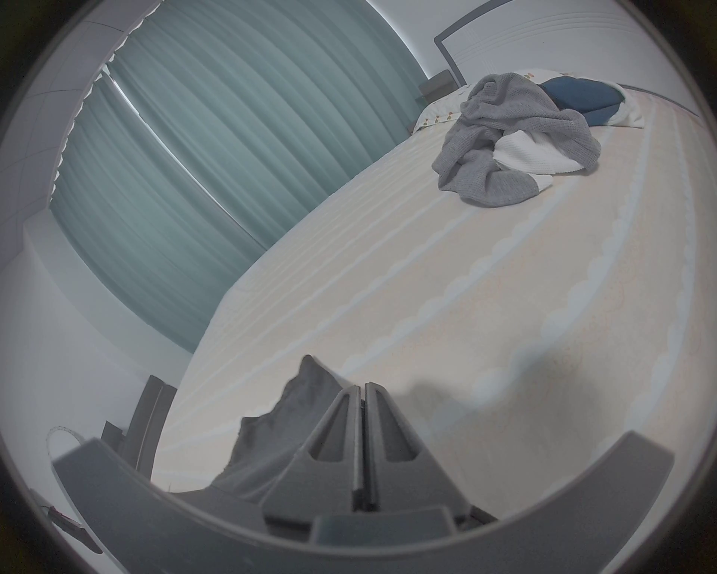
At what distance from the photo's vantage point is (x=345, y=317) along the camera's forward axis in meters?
0.22

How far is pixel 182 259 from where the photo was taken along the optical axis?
1.23 m

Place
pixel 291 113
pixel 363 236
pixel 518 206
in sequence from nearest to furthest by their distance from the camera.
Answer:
pixel 518 206
pixel 363 236
pixel 291 113

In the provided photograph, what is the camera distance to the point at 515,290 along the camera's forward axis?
4.61 inches

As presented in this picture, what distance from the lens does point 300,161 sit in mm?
1068

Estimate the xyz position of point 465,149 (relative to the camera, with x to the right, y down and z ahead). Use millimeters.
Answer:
(153, -197, 219)

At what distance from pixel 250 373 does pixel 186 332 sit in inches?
87.14

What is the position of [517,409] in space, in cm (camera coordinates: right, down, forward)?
(8.7, 6.6, 7.6)

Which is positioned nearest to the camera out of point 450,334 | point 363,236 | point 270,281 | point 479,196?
point 450,334

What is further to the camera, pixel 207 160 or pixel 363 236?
pixel 207 160

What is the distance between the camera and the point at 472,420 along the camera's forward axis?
0.287ft

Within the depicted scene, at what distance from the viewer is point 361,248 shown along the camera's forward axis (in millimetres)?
309

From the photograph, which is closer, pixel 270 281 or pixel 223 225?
pixel 270 281

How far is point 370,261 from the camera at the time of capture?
266 millimetres

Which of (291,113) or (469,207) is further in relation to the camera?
(291,113)

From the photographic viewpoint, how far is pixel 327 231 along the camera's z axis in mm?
515

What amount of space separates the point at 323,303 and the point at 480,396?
0.717 ft

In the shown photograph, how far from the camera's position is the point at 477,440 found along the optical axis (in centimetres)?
7.9

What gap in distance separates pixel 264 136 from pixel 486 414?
1.47 m

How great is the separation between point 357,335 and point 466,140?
0.989 ft

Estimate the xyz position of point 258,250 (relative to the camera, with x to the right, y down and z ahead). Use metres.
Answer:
(-0.729, -0.272, 1.307)

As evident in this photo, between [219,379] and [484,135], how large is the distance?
0.65m

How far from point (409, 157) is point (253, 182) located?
102.7cm
